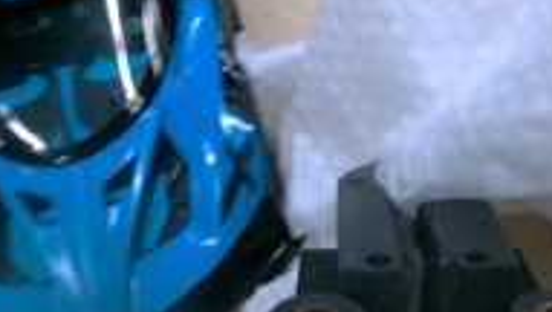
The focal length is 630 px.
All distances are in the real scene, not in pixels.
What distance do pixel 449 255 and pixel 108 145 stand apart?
6.4 cm

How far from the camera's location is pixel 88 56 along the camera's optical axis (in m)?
0.119

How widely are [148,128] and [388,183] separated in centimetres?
4.6

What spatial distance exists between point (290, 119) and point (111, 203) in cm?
3.3

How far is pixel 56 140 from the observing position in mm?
114

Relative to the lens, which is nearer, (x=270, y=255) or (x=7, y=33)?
(x=270, y=255)

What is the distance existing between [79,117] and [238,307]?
0.143ft

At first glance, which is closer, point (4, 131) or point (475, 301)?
point (475, 301)

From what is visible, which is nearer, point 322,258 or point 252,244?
point 322,258

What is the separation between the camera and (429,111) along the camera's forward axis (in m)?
0.087

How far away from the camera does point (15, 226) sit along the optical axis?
110 millimetres

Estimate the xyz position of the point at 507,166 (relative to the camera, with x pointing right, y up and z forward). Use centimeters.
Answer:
(3.0, -0.1, 7.8)

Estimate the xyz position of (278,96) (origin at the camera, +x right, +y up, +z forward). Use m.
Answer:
(0.001, 0.010, 0.105)

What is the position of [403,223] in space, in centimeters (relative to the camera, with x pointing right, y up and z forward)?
(1.8, -0.9, 8.6)

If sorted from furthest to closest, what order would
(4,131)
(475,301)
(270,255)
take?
1. (4,131)
2. (270,255)
3. (475,301)

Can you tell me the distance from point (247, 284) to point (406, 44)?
0.045 m

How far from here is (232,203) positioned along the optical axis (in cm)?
10.5

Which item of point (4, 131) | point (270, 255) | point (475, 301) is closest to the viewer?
point (475, 301)

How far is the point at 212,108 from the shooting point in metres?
0.111

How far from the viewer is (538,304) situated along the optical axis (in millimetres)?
66

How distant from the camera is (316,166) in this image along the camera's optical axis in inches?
3.85

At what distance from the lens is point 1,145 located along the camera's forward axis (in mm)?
116
